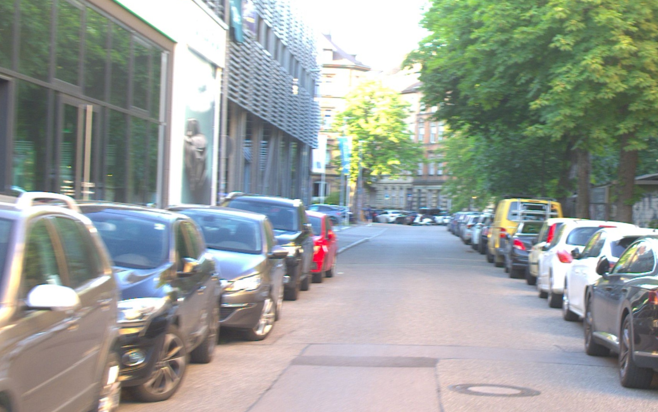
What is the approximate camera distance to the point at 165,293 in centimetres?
1016

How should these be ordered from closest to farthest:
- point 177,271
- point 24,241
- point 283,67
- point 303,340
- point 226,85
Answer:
1. point 24,241
2. point 177,271
3. point 303,340
4. point 226,85
5. point 283,67

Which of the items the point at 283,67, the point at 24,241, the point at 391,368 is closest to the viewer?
the point at 24,241

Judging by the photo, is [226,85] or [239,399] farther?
[226,85]

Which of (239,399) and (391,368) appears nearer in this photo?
(239,399)

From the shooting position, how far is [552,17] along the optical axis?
33.4 metres

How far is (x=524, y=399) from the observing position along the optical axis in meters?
11.2

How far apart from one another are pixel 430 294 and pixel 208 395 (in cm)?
1376

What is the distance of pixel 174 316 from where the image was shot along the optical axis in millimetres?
10220

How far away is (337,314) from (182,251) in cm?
866

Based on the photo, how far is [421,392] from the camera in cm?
1130

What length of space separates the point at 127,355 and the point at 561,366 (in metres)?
6.50

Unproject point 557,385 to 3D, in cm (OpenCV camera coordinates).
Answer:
(211, 164, 1223)

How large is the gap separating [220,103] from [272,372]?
67.2 ft

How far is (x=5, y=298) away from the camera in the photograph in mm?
7457

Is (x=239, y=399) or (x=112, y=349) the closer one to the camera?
(x=112, y=349)

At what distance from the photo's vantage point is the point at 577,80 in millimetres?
31837

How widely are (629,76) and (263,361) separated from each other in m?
20.6

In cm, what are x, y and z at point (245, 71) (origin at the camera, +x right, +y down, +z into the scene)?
(-245, -393, 3906)

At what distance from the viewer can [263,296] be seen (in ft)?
49.2

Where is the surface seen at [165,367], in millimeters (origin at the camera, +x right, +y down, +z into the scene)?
(-1258, 1236, 10228)

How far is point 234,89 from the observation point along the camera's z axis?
118 feet

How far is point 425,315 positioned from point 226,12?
53.6 ft
